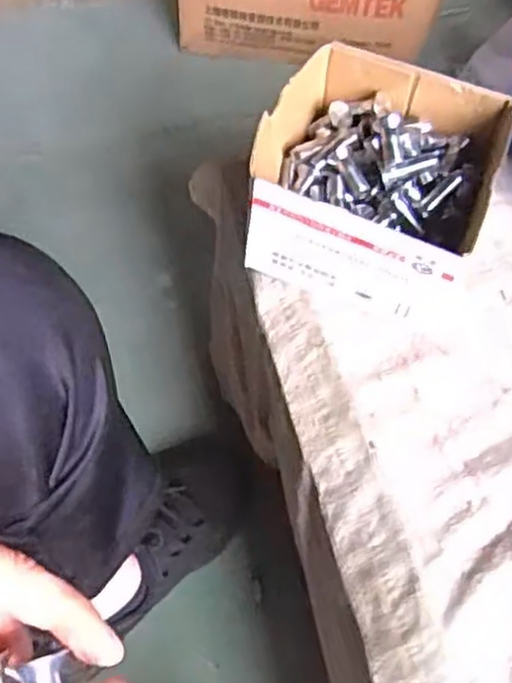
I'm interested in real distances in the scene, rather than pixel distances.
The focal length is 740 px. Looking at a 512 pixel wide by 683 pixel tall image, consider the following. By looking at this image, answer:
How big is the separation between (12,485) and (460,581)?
0.228 m

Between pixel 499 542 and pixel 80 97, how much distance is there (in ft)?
2.757

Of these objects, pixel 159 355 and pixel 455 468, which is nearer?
pixel 455 468

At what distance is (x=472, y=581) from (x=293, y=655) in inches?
12.43

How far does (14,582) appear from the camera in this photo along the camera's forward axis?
0.234m

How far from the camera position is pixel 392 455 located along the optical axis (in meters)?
0.427

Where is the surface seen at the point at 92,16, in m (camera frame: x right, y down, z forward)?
(-0.258, -0.512, 1.127)

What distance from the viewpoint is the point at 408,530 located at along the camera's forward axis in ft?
1.325

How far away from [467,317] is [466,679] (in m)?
0.210

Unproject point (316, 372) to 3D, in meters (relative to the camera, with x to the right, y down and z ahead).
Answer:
(0.037, 0.018, 0.456)

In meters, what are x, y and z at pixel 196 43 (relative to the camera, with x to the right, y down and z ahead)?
(-0.087, -0.433, 1.044)

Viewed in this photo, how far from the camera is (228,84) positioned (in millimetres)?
989

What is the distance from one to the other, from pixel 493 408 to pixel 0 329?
28.9 cm

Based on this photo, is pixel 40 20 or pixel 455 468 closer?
pixel 455 468

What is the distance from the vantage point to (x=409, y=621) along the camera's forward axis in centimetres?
38.2

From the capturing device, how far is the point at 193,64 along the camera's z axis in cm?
104.0

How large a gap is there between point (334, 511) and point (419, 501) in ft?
0.155

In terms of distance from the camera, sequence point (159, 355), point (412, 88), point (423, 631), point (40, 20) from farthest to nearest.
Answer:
point (40, 20) > point (159, 355) > point (412, 88) > point (423, 631)

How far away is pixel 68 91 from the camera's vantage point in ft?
3.348

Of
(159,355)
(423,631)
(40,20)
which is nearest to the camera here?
(423,631)

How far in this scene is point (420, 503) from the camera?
0.415 meters

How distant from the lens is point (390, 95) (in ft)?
1.625
